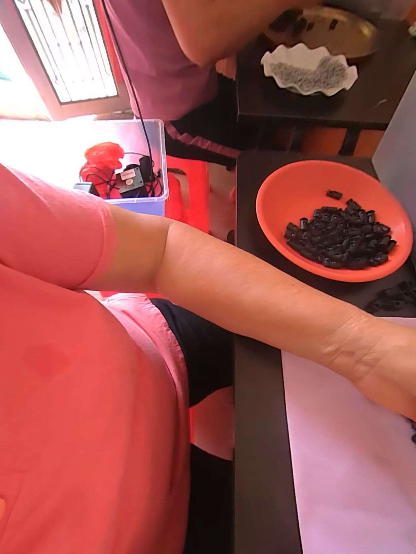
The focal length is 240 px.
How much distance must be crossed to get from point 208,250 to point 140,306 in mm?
240

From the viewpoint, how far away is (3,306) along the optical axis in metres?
0.146

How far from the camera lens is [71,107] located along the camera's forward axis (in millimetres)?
1439

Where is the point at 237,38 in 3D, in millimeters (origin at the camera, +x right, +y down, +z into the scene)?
(60, -491, 486)

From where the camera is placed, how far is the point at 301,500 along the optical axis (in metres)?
0.199

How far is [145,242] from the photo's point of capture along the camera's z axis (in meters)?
0.243

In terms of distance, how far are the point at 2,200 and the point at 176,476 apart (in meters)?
0.363

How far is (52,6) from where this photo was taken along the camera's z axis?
1079mm

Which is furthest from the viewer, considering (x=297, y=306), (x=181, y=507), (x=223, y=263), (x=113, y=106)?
(x=113, y=106)

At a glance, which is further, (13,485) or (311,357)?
(311,357)

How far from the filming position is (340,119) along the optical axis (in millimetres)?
455

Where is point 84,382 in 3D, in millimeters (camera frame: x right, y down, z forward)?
(-89, 76, 170)

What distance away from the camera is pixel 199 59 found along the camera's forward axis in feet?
1.755

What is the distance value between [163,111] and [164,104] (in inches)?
0.83

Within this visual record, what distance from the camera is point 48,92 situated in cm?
141.7

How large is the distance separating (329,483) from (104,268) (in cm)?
27.4

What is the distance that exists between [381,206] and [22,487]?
1.513 ft

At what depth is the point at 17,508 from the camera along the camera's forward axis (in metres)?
0.131

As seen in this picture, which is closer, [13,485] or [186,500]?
[13,485]

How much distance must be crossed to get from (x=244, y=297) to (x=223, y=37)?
1.820 ft

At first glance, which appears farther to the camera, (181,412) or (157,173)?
(157,173)

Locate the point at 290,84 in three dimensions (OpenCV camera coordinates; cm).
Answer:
(15.8, -36.8, 45.3)

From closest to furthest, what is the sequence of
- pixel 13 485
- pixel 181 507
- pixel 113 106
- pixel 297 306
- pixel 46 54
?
pixel 13 485
pixel 297 306
pixel 181 507
pixel 46 54
pixel 113 106
